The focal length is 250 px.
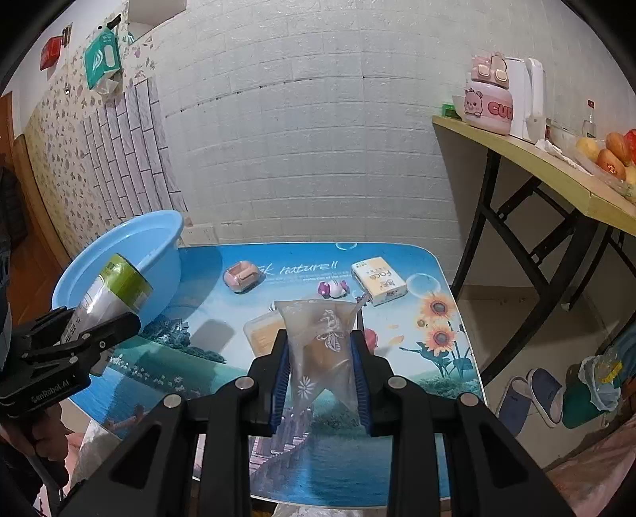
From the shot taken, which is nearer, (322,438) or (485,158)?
(322,438)

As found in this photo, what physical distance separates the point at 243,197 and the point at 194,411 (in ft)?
2.779

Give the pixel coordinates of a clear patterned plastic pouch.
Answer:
[322, 350]

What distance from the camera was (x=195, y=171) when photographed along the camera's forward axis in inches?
29.85

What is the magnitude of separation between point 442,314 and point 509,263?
886 mm

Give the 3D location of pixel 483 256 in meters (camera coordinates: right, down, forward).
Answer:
(0.674, -0.068, 0.826)

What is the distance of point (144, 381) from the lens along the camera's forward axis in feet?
0.678

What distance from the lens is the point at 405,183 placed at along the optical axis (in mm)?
703

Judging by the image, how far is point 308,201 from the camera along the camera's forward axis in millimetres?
799

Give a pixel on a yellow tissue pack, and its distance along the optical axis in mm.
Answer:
(378, 280), 289 mm

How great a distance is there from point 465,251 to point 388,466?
0.756m

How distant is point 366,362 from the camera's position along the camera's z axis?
0.288 feet

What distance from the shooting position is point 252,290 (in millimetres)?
322

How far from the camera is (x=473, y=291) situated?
94.1 cm

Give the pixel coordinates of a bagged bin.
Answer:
[596, 386]

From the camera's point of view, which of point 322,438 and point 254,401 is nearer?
point 254,401

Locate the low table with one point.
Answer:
(437, 358)

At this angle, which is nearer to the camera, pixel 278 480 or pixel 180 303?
pixel 278 480

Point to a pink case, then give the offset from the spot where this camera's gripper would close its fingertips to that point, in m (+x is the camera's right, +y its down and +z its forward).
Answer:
[241, 276], offset (-0.102, -0.031, 0.177)

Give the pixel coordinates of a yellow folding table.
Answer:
[557,179]

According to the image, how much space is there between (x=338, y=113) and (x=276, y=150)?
0.734ft

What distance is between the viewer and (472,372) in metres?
0.199

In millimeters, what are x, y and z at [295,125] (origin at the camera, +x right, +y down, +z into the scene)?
(-71, -441, 632)
